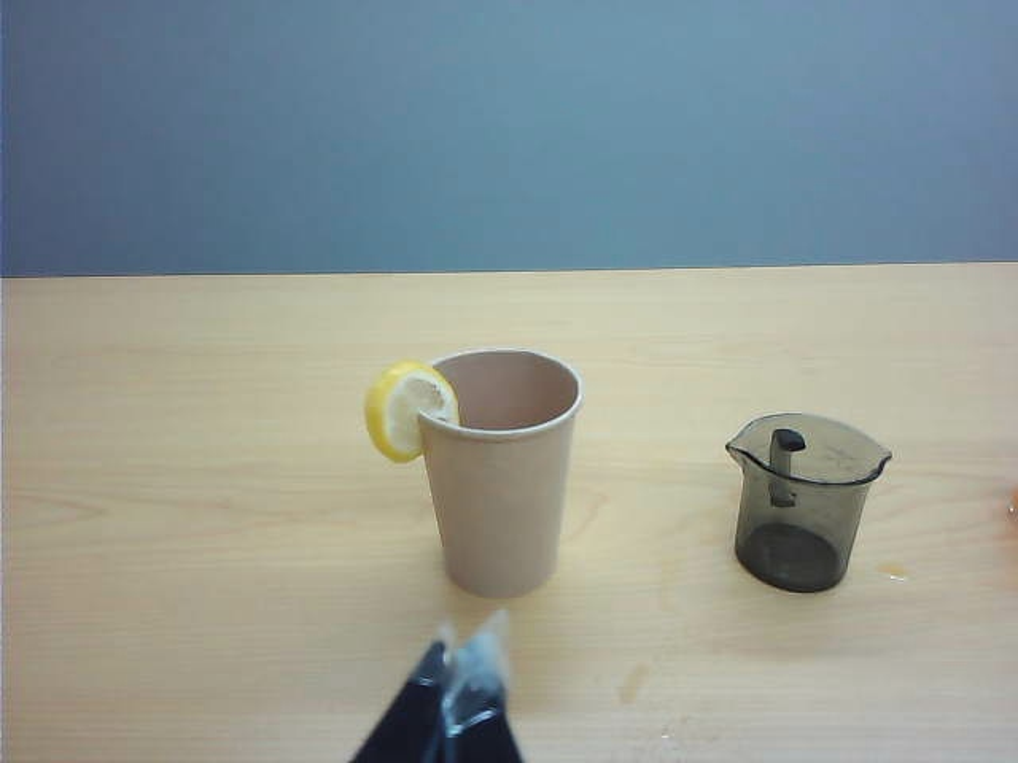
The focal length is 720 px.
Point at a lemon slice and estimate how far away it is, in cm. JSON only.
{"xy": [407, 390], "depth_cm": 28.5}
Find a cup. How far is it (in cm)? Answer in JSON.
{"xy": [500, 461], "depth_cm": 27.8}
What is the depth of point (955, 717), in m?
0.267
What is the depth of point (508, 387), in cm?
33.5
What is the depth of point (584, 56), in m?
0.625
